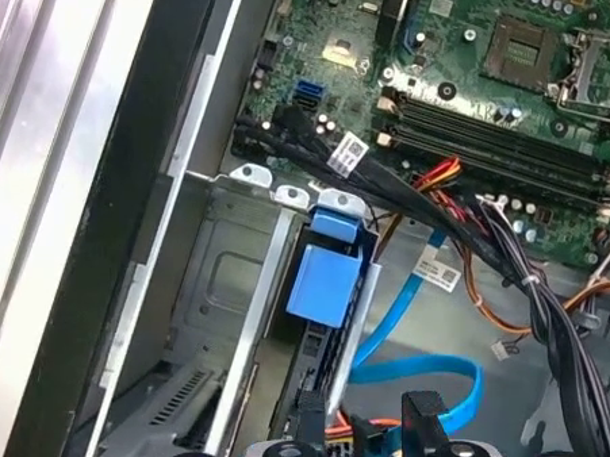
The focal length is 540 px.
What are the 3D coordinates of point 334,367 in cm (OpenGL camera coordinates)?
(1.2, -5.3, -20.6)

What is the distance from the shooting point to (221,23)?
0.18 meters

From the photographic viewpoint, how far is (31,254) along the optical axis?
367 millimetres

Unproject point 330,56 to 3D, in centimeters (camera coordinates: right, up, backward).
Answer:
(1.6, 10.9, -33.4)

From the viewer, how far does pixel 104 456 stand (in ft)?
0.68

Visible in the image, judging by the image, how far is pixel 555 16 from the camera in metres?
0.33

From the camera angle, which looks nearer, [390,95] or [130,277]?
[130,277]

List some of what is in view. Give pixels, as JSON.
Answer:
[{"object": "blue wire", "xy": [414, 368]}]

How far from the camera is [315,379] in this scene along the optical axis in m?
0.20

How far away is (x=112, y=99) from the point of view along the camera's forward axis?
364 mm

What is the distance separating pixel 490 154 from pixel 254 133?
144mm

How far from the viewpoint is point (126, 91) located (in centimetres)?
18.2

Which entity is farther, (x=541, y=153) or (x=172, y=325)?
(x=172, y=325)

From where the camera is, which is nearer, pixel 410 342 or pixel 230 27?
pixel 230 27

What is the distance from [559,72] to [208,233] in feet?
0.81

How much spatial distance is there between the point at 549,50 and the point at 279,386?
0.27 meters

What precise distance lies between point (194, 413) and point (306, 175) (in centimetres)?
15.5

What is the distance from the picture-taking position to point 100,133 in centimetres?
36.4
